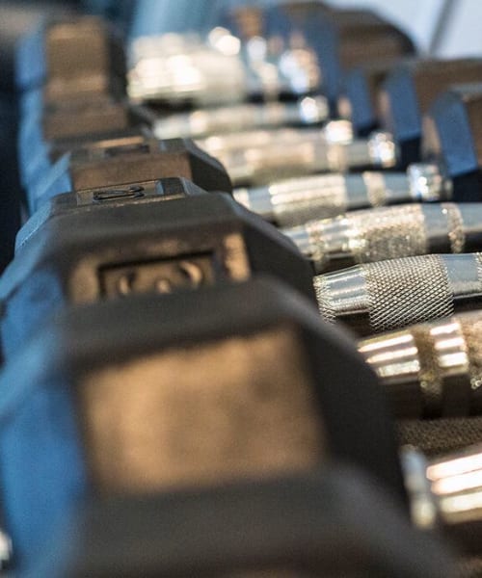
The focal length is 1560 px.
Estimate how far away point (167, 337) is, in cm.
54.1
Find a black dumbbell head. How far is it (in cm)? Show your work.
Position in the image: (265, 532)
Edge pixels: (51, 543), (444, 546)
Size in pixels = sqrt((444 - 51)^2 + (546 - 543)^2) = 393 px
Real size ≈ 12.6 cm
Distance = focal length * real size / size in pixels = 1560 * 12.6 / 393 = 50.0 cm
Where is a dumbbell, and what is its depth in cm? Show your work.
Position in the image: (128, 167)
Edge pixels: (32, 184), (219, 163)
Size in pixels = sqrt((219 - 32)^2 + (184 - 163)^2) = 188 px
Real size ≈ 9.7 cm
Distance = focal length * real size / size in pixels = 1560 * 9.7 / 188 = 80.5 cm
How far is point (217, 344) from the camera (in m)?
0.54
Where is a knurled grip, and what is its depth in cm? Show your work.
Position in the image: (407, 291)
Edge pixels: (368, 299), (449, 283)
Size in pixels = sqrt((449 - 368)^2 + (299 - 283)^2) = 83 px
Real size ≈ 4.0 cm
Distance = focal length * real size / size in pixels = 1560 * 4.0 / 83 = 75.2 cm
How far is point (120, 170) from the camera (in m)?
0.79
